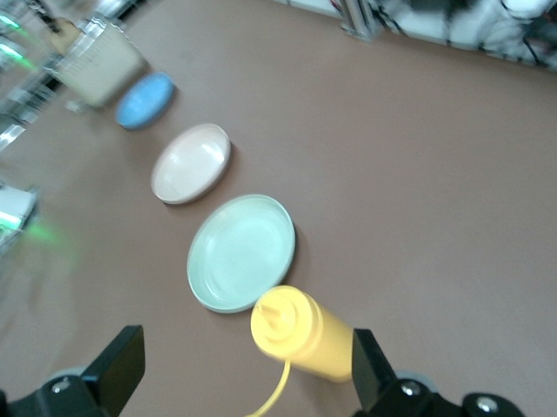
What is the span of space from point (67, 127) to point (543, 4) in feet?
4.594

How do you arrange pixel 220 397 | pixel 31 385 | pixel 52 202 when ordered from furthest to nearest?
1. pixel 52 202
2. pixel 31 385
3. pixel 220 397

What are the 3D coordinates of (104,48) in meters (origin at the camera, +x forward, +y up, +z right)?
(1.131, 0.518, -0.561)

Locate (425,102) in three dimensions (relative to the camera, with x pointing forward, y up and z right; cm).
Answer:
(57.1, 17.1, 23.7)

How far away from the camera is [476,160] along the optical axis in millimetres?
480

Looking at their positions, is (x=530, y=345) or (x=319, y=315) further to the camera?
(x=530, y=345)

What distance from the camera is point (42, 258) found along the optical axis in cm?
89.6

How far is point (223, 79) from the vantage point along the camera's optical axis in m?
0.925

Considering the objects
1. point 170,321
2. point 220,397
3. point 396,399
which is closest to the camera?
point 396,399

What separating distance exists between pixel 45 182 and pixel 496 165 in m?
1.238

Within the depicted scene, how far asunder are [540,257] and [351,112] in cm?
37.3

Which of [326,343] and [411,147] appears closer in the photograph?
[326,343]

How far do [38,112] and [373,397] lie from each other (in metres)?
1.895

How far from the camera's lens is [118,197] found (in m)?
0.870

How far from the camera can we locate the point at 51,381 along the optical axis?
0.105 metres

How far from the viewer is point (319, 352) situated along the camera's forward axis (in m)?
0.324

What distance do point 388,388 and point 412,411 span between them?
0.014 m

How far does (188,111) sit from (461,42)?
2.088 ft

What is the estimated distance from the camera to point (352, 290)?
46.9cm

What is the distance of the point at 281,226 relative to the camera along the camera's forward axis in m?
0.567

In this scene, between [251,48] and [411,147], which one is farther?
[251,48]

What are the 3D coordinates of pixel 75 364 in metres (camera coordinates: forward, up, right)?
(0.643, -0.288, -0.374)

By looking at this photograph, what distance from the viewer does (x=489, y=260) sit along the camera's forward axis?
16.14 inches
